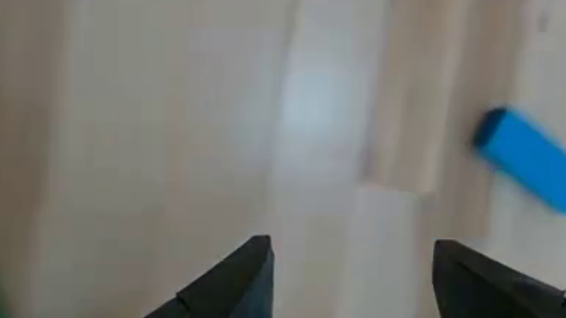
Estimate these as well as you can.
> Which sideways move, left or right, lines the gripper up with the blue block at pixel (x=514, y=145)?
Right.
> Suppose the gripper extends 0.09 m forward. Do the fingertips end up beyond the point level with the blue block at pixel (x=514, y=145)? (Y/N)
N.
